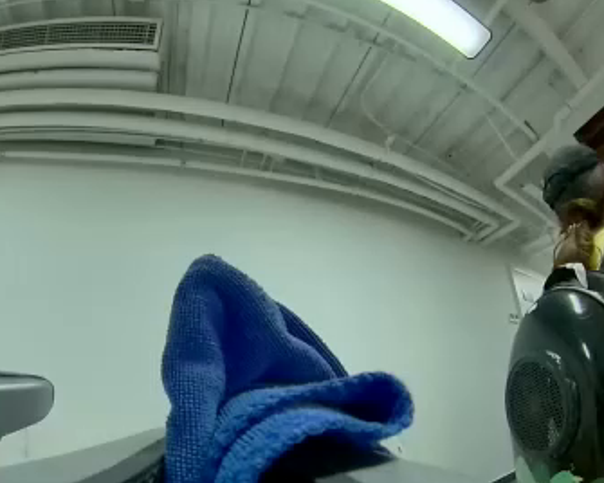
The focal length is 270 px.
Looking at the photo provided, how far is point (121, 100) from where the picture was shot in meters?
1.273

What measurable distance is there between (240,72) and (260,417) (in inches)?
79.73

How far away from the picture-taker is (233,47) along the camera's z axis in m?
1.516

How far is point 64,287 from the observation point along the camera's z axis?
1.091 m

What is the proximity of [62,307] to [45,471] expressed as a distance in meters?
1.582

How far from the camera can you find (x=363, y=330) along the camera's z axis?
5.870 ft

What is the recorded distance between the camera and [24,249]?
1.074 metres

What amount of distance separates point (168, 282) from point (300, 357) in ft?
4.937

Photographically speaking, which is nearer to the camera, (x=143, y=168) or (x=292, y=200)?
(x=143, y=168)

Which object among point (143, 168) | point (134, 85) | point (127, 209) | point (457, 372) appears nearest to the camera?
point (134, 85)

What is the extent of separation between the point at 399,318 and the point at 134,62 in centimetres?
238.6

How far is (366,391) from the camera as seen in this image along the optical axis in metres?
0.087

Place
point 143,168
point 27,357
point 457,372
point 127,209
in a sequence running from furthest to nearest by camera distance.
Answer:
1. point 457,372
2. point 143,168
3. point 127,209
4. point 27,357

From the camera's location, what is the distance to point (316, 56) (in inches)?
66.27

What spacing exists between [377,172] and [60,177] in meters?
2.328

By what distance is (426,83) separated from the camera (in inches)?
74.45

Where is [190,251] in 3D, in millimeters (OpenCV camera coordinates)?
(-674, 48, 1556)

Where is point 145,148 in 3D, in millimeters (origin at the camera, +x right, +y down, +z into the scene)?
(-1082, -722, 1720)

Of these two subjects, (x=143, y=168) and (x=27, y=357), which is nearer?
(x=27, y=357)

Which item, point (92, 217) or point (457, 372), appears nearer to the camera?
point (92, 217)

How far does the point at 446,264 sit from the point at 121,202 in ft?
9.157

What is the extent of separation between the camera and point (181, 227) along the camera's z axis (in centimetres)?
161.7

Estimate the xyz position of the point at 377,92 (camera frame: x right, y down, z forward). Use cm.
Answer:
(57.9, -106.2, 195.0)
